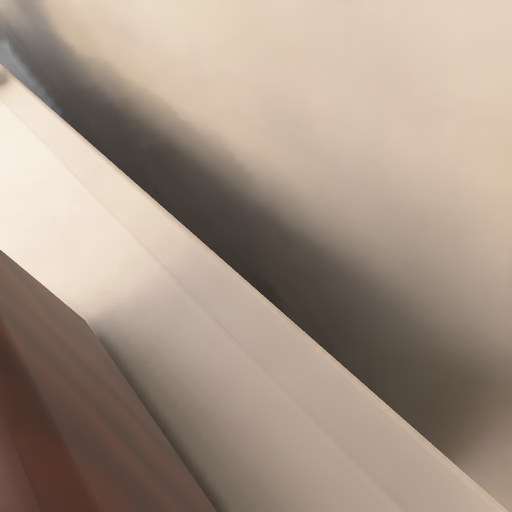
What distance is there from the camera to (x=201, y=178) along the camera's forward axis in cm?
66.1

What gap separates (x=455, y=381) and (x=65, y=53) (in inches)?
33.94

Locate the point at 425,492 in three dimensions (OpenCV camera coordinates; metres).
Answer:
(0.072, 0.101, 0.178)

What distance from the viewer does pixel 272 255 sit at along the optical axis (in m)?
0.641

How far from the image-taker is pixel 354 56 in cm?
25.2

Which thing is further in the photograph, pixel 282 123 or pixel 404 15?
pixel 282 123

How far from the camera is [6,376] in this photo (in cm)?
10.5

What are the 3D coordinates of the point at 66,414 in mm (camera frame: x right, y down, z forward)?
(-51, 43, 112)

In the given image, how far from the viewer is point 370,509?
178 millimetres

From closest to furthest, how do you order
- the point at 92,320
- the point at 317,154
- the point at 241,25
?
the point at 92,320 → the point at 241,25 → the point at 317,154

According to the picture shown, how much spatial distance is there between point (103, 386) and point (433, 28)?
223 mm

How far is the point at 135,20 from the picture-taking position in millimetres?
459

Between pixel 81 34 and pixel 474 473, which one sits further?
pixel 81 34

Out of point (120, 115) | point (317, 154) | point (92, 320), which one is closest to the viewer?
point (92, 320)

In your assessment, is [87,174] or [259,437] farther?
[87,174]

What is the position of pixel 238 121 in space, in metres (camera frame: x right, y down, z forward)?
(-0.018, -0.138, 0.429)

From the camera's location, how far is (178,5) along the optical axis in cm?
36.9

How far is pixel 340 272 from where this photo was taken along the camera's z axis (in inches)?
19.05

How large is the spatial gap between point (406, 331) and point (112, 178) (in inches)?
13.21

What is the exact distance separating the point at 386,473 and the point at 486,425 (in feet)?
1.124

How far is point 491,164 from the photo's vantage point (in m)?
0.228

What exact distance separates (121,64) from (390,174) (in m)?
0.464

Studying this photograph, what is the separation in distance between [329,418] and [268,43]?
0.850 ft
